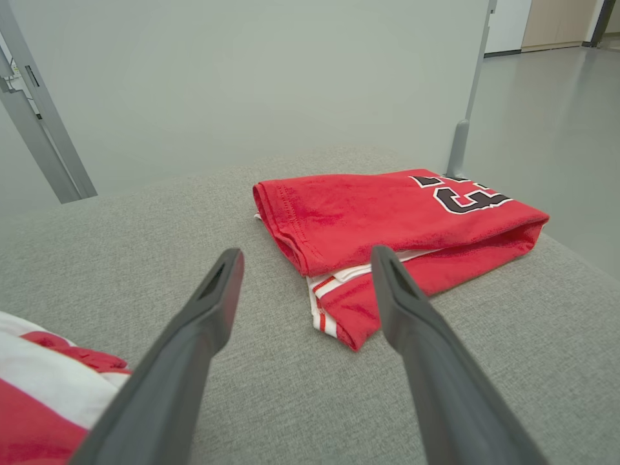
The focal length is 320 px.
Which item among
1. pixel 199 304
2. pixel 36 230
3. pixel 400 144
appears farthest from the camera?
pixel 400 144

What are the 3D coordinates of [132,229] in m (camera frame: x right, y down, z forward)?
(-0.175, -0.003, 0.305)

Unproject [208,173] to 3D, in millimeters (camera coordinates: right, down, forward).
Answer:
(-140, -81, 432)

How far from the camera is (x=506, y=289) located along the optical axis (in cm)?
23.9

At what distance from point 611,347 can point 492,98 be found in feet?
9.13

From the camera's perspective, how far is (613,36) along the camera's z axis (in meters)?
3.44

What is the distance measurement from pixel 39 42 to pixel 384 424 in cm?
72.8

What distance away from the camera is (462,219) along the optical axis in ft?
0.86

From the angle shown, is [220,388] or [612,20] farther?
[612,20]

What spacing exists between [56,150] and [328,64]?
0.59m

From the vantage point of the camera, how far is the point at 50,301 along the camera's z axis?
229 mm

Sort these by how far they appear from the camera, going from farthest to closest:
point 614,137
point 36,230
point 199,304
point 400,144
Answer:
point 614,137 → point 400,144 → point 36,230 → point 199,304

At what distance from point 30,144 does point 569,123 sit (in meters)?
2.58

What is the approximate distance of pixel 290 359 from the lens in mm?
193

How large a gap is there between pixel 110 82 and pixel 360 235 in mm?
586

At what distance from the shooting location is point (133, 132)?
24.57 inches

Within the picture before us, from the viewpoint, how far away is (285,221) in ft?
0.89

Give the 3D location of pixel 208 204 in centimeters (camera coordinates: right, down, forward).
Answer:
(-11.0, -3.0, 34.2)

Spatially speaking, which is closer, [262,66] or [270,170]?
[270,170]

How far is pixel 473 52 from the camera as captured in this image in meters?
0.82

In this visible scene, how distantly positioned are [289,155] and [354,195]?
0.20 meters

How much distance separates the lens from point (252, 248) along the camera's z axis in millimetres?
274

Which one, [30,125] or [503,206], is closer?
[503,206]
